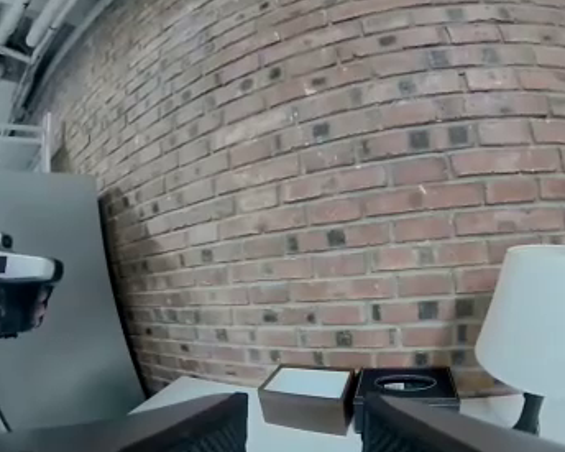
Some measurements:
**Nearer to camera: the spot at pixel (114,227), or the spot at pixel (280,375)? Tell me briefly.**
That would be the spot at pixel (280,375).

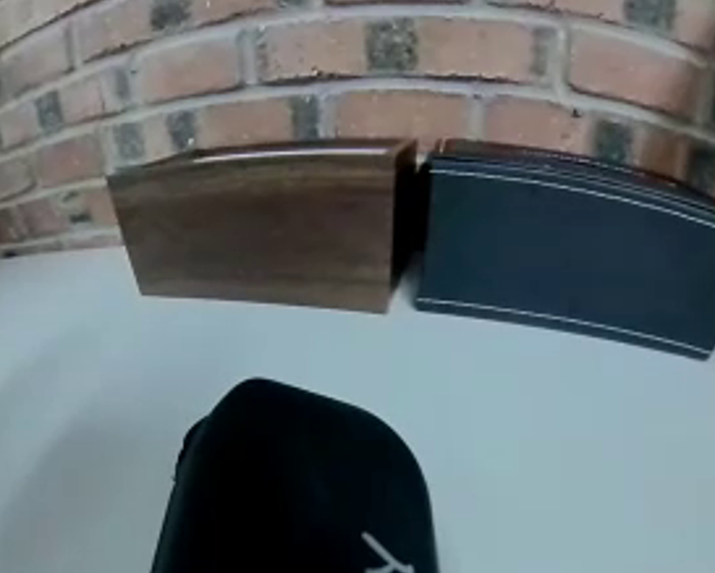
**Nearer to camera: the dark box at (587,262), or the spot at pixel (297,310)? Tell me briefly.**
That would be the dark box at (587,262).

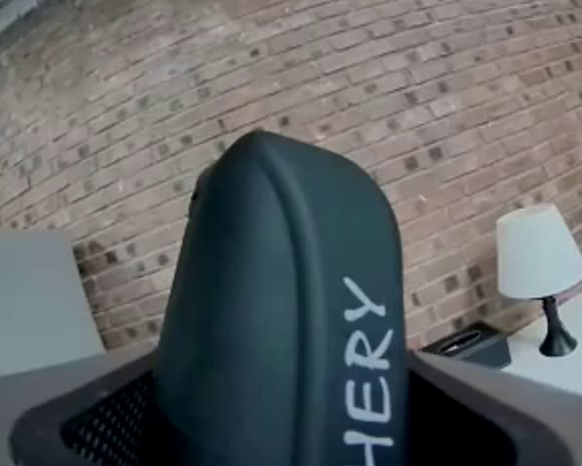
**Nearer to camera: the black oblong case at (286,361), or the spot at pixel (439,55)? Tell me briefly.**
That would be the black oblong case at (286,361).

